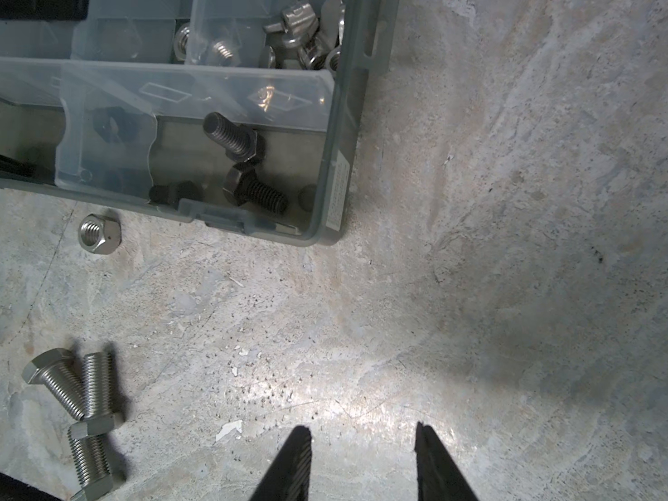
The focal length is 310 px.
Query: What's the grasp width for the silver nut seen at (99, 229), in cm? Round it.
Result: 3 cm
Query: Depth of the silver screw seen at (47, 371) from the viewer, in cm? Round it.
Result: 21 cm
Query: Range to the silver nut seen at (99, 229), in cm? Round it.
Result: 22 cm
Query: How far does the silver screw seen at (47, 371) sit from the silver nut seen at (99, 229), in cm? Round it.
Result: 10 cm
